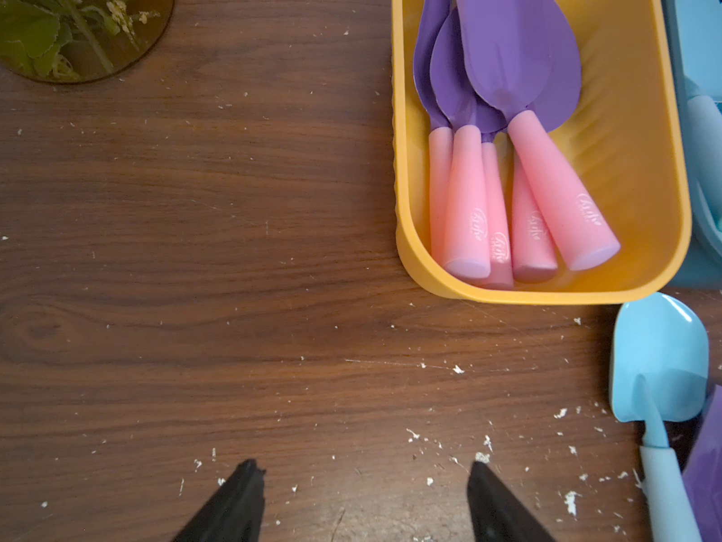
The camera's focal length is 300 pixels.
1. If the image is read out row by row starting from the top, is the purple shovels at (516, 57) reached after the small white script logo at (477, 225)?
no
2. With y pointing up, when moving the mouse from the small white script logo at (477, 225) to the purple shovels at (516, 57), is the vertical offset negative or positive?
positive
